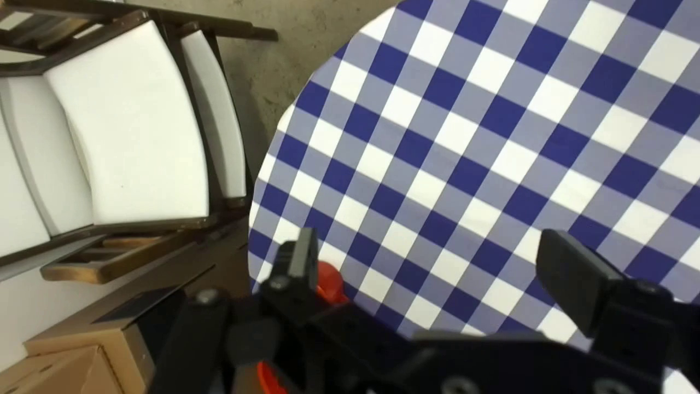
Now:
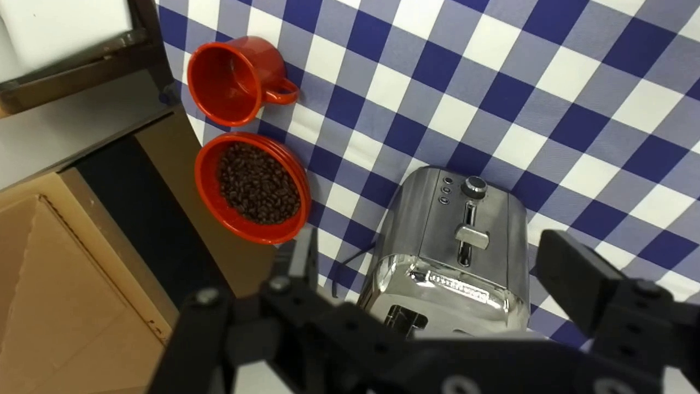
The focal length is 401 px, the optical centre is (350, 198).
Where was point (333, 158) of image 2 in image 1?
hidden
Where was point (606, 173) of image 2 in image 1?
out of view
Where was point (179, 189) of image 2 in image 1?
hidden
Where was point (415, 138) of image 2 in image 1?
hidden
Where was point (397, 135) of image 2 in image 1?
hidden
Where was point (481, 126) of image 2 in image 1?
hidden
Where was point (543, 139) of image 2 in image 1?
hidden
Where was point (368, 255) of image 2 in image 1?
out of view
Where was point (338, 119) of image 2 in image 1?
hidden
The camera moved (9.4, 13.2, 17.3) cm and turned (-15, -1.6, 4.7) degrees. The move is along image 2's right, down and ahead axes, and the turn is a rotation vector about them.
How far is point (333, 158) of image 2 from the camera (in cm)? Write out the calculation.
Same point in image 1: hidden, so can't triangulate
Depth by eye ≈ 53.1 cm
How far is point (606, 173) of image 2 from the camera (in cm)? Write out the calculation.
Same point in image 1: out of view, so can't triangulate
Depth by eye ≈ 43.2 cm
